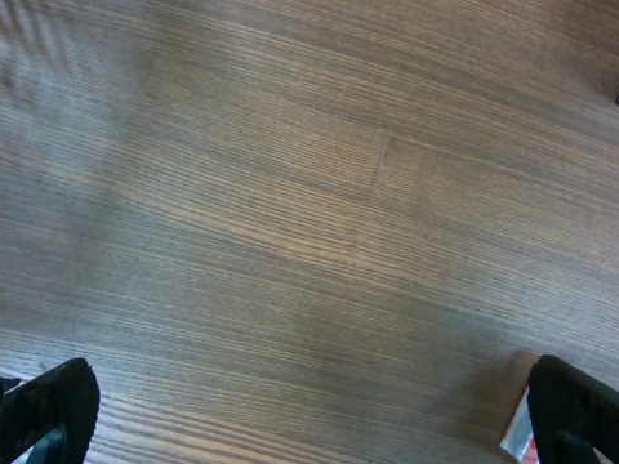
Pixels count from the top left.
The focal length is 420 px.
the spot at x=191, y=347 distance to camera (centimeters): 28
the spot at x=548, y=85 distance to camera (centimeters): 31
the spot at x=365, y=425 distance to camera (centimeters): 30
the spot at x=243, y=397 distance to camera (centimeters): 29
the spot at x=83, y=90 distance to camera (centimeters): 27
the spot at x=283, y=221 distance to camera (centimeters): 29
